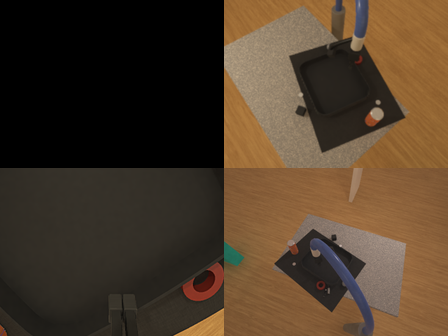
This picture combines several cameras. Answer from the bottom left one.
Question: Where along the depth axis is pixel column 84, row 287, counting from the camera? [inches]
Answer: Looks like 9.2 in.

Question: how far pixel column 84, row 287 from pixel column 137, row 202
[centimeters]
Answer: I get 12.1 cm.

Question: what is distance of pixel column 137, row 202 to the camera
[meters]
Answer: 0.197 m from the camera.

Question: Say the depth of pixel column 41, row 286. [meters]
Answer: Maybe 0.234 m.

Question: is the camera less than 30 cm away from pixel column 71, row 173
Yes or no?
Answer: Yes

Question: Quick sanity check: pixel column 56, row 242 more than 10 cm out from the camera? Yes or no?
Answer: Yes

